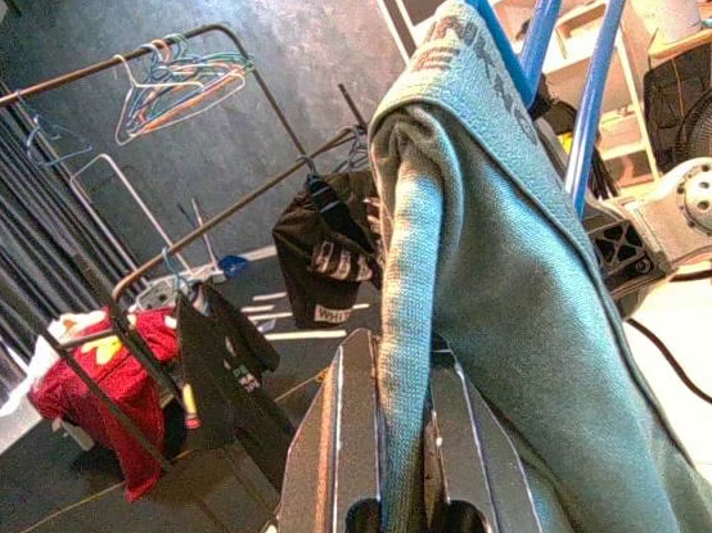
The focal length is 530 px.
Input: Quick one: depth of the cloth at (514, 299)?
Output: 0.101 meters
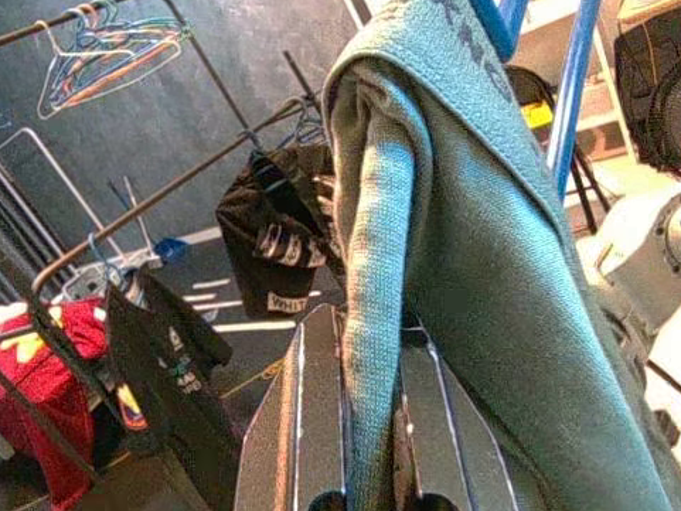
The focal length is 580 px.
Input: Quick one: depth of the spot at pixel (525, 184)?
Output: 0.102 meters
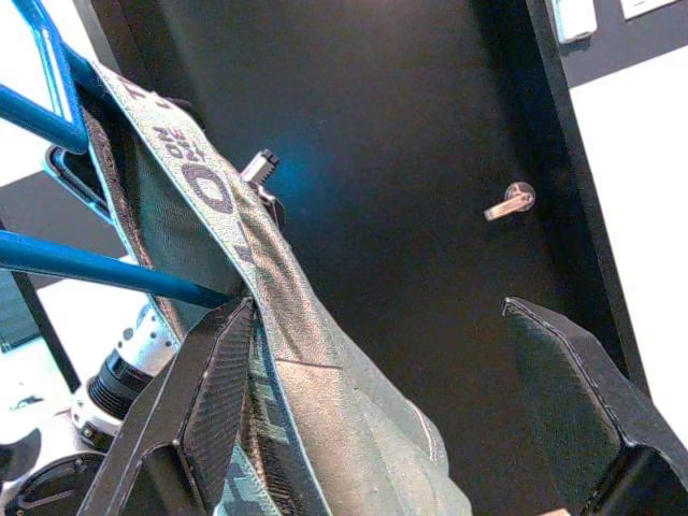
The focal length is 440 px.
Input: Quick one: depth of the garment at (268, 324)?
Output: 0.114 meters
